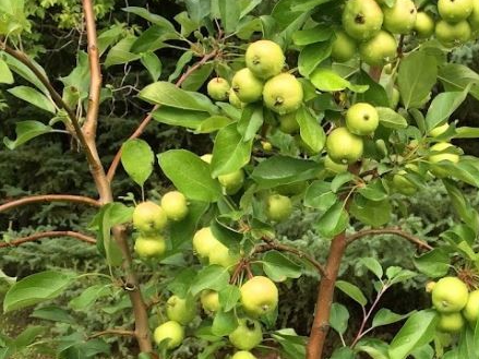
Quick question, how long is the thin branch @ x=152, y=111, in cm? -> 17.1 centimetres.
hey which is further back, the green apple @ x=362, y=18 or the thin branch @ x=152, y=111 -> The thin branch.
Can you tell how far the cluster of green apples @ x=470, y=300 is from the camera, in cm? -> 96.2 centimetres.
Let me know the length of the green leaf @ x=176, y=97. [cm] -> 7.2 centimetres.
